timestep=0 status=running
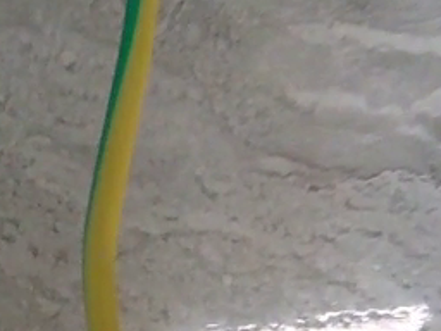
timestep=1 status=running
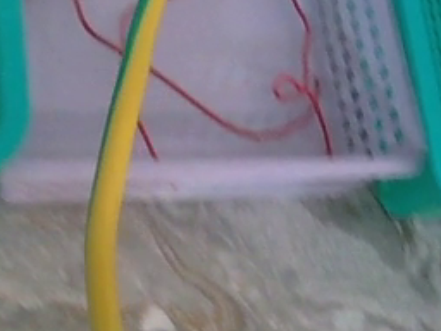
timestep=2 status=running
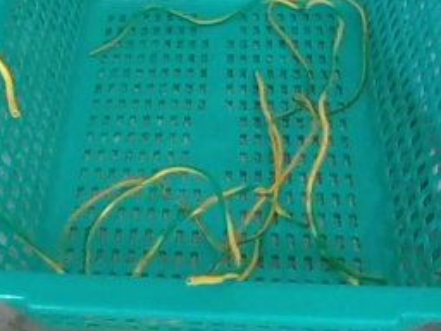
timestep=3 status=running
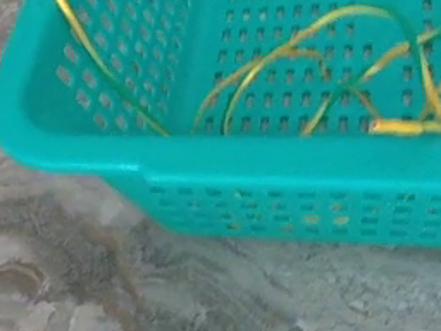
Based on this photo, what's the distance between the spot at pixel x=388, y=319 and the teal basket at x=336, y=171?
10.6 centimeters.
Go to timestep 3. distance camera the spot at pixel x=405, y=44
34.0 centimeters.
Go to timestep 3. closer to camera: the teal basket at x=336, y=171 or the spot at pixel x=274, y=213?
The teal basket at x=336, y=171.
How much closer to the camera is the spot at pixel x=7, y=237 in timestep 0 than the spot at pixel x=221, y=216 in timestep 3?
16.8 centimeters.
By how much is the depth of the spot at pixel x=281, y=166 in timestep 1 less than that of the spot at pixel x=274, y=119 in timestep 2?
6.2 centimeters.
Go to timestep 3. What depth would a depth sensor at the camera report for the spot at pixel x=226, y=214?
26.7 centimeters.
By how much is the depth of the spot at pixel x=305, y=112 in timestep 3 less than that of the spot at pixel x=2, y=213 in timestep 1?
6.3 centimeters.
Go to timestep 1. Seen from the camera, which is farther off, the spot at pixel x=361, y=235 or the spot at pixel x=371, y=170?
The spot at pixel x=361, y=235.
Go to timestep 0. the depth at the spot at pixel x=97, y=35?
10.0 centimeters.
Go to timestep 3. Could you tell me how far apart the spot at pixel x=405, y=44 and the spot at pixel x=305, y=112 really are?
5.7 centimeters.
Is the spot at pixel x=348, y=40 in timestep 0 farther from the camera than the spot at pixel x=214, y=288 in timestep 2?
Nope.
